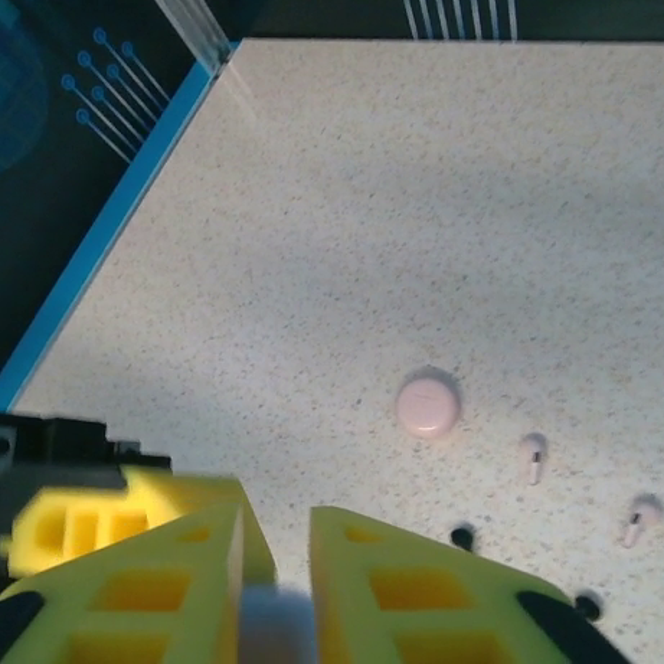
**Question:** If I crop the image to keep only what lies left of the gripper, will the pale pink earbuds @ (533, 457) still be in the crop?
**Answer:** No

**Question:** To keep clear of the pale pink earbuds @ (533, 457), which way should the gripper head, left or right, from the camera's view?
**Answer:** Left

